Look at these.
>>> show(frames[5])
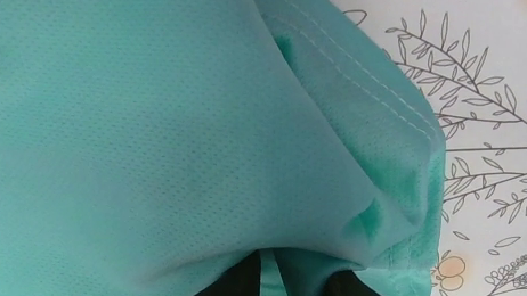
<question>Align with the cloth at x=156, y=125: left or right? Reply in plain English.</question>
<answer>Easy: left.</answer>
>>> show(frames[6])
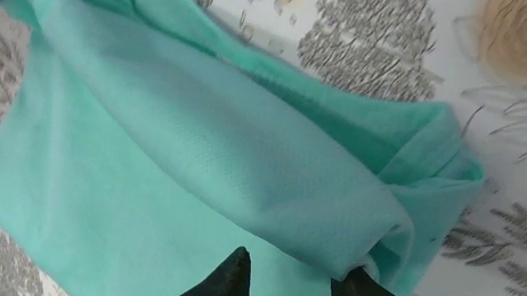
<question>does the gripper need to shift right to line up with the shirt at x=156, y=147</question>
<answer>no</answer>
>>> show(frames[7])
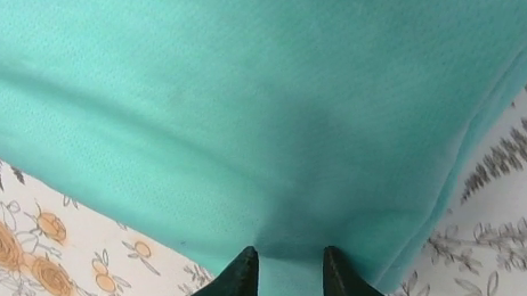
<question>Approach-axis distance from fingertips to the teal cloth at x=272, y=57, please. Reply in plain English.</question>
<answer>0.017 meters more.</answer>
